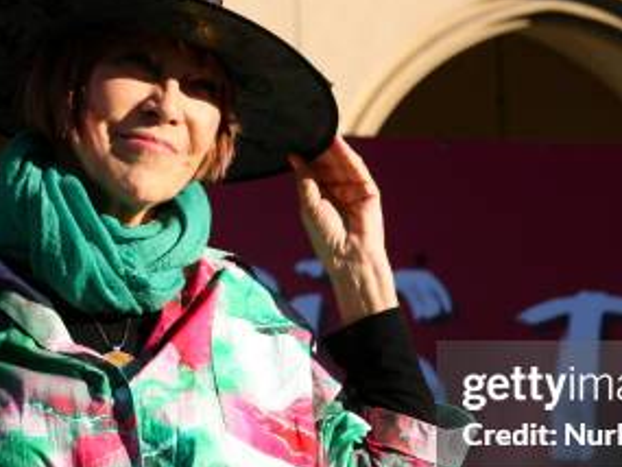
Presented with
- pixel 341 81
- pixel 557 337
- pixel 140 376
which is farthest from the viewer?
pixel 341 81

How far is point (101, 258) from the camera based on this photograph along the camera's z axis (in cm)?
333

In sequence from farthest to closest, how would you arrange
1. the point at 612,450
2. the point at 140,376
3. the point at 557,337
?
1. the point at 557,337
2. the point at 612,450
3. the point at 140,376

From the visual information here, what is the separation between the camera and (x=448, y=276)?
34.3 feet

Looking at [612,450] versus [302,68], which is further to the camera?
[612,450]

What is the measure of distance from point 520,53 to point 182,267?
15.4 metres

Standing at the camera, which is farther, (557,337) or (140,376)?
(557,337)

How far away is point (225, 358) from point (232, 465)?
5.7 inches

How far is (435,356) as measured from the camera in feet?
33.3

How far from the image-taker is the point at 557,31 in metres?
16.7

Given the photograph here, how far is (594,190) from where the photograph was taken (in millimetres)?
10672

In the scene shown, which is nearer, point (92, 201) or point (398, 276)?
point (92, 201)

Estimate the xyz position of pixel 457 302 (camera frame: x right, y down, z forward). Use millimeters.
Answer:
(535, 252, 10388)

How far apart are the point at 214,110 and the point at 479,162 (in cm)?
716

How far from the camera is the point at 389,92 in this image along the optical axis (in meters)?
16.4

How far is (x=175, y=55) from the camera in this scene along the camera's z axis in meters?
3.49

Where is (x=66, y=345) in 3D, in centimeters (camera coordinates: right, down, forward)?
(-29, 13, 332)

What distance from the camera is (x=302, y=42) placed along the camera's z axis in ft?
53.3

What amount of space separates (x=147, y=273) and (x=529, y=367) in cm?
688

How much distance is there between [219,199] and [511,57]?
28.7 feet

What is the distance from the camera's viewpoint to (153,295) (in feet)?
11.1

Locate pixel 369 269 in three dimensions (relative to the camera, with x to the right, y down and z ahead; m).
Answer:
(0.08, 0.05, 3.67)

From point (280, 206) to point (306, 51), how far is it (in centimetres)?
632
